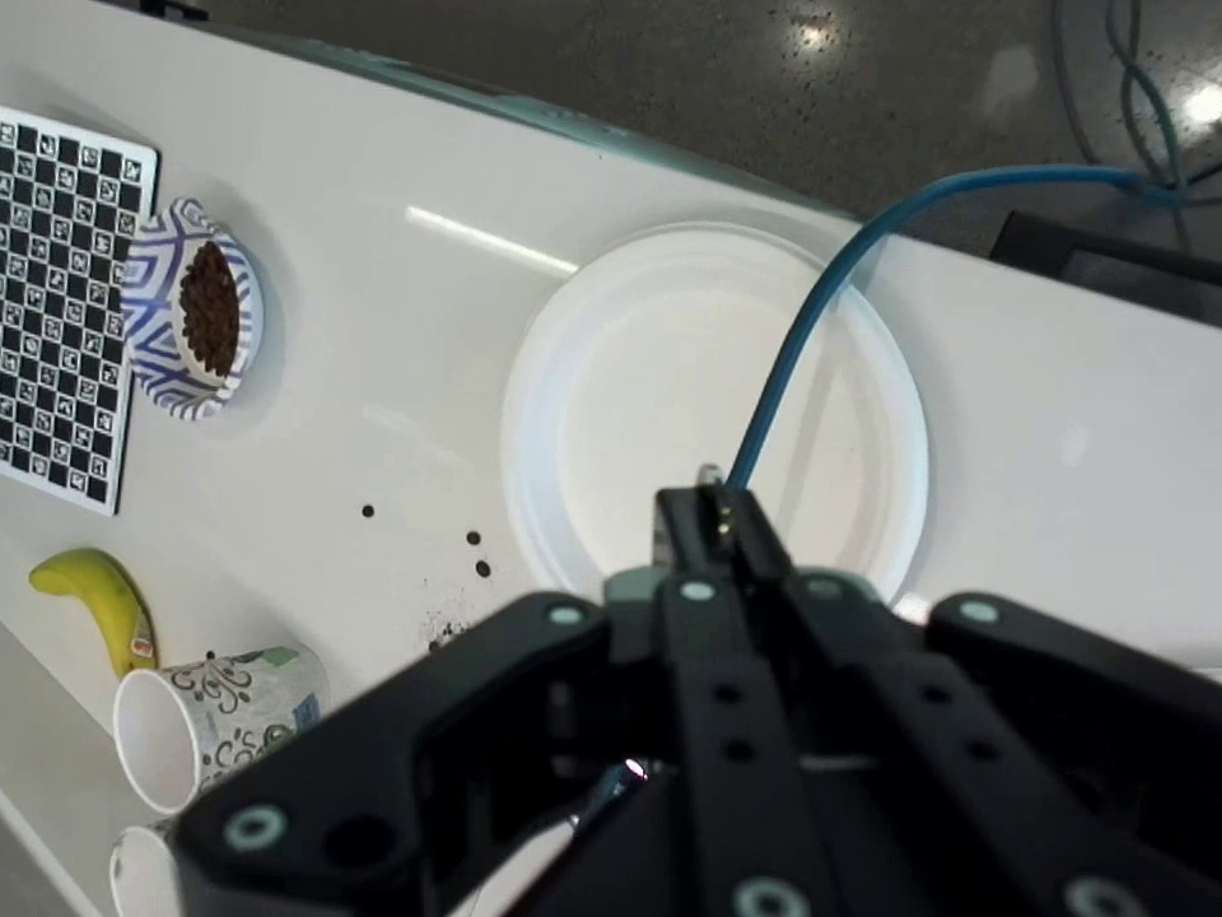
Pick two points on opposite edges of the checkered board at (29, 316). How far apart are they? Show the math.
Real size ≈ 30.1 cm
Opposite edges: (11, 477), (53, 121)
Size in pixels = √((53 − 11)² + (477 − 121)²) = 358 px
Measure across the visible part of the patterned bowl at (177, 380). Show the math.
Real size ≈ 15.5 cm
Opposite edges: (181, 199), (204, 417)
Size in pixels = √((204 − 181)² + (417 − 199)²) = 219 px
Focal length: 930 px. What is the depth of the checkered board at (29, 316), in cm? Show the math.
Distance from the camera = focal length × real size ÷ size in pixels = 930 × 30.1 ÷ 358 = 78.2 cm
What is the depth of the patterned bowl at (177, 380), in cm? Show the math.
Distance from the camera = focal length × real size ÷ size in pixels = 930 × 15.5 ÷ 219 = 65.8 cm
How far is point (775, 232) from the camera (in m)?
0.435
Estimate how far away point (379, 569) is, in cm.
60.5
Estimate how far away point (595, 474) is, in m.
0.499
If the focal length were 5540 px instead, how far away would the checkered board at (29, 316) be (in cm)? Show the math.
Distance from the camera = focal length × real size ÷ size in pixels = 5540 × 30.1 ÷ 358 = 465.8 cm
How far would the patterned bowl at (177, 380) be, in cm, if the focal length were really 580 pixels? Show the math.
Distance from the camera = focal length × real size ÷ size in pixels = 580 × 15.5 ÷ 219 = 41.1 cm
